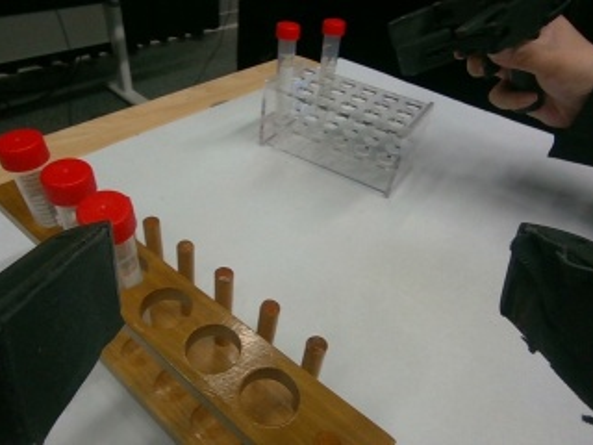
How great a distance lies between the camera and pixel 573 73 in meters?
0.344

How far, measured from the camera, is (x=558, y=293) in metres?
0.075

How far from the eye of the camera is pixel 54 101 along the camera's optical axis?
66.84 inches

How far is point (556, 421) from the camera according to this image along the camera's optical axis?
0.816 ft

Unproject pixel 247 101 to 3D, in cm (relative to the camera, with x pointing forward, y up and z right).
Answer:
(52.9, 16.0, -6.5)

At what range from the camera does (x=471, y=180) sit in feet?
1.462

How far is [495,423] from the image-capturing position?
243mm

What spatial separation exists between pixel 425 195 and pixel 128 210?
0.327 metres

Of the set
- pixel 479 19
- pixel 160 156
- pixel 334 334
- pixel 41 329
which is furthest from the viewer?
pixel 160 156

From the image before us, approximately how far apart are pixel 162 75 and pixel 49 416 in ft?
7.259

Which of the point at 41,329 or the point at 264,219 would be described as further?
the point at 264,219

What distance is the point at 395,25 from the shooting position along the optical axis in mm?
384

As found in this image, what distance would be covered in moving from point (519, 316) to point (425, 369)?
0.199 metres

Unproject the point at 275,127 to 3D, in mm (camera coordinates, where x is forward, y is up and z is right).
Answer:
(428, 101, -23)

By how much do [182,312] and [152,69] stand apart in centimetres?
218.1

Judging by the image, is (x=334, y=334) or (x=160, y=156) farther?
(x=160, y=156)

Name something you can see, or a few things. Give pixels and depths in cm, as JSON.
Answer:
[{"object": "tubes", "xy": [69, 186], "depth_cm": 15.8}, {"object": "wooden rack", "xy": [251, 369], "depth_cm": 15.7}]

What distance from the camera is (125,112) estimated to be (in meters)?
0.511
